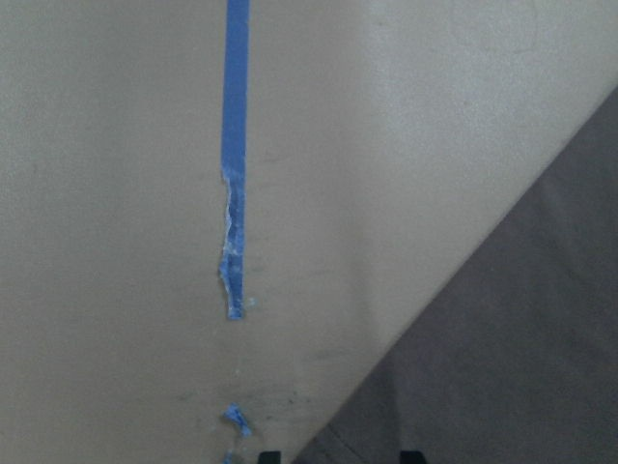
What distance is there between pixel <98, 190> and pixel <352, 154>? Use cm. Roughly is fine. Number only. 10
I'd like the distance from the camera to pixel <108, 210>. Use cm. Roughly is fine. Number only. 18
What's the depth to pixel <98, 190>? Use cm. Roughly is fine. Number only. 18
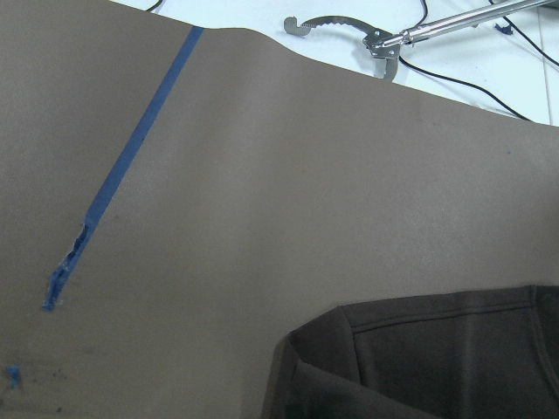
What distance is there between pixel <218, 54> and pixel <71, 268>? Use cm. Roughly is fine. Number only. 21
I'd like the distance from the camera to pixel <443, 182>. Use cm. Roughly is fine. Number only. 31
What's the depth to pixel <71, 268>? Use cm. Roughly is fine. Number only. 24
